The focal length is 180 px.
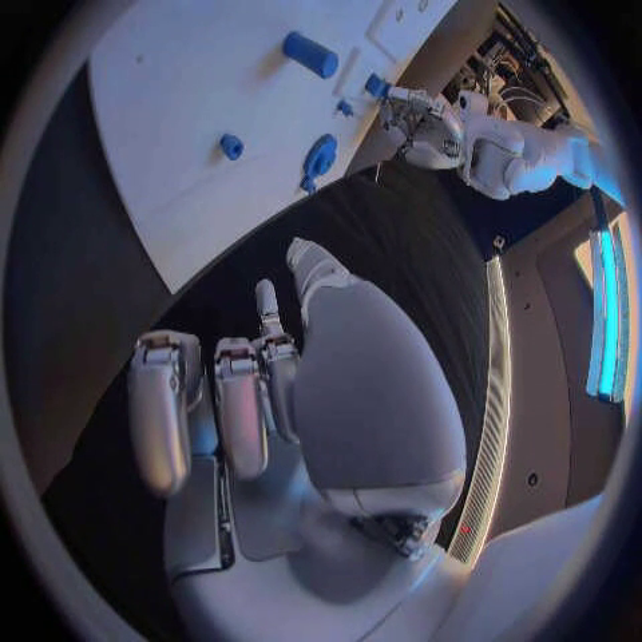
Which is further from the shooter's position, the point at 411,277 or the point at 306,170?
the point at 411,277

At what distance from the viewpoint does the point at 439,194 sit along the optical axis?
4.948 feet

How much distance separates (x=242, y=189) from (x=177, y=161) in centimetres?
9.2

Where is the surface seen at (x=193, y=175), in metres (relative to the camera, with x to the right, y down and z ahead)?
(-0.091, -0.086, 0.099)

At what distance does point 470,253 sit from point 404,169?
101.8cm

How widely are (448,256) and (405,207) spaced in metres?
0.528

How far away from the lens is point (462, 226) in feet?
5.113

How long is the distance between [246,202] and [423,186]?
1886 millimetres

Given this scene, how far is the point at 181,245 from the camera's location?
5.65 inches

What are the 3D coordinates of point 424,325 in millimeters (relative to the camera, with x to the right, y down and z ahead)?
(646, 22, 965)

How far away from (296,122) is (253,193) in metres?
0.081

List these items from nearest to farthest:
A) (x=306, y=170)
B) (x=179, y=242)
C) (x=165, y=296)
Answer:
(x=179, y=242), (x=165, y=296), (x=306, y=170)

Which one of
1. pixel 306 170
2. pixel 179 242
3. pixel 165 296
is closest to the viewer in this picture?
pixel 179 242

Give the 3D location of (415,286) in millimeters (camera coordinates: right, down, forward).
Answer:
(598, -166, 989)

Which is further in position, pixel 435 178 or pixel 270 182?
pixel 435 178

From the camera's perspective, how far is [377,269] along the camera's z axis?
87.9 centimetres

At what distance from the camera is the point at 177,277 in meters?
0.170

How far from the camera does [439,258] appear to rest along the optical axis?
46.39 inches

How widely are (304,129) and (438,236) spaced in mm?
1560

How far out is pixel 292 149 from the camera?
17.7 centimetres

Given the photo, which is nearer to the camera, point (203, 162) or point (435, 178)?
point (203, 162)

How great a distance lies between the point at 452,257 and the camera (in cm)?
128.5

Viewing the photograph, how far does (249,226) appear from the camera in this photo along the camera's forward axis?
9.23 inches
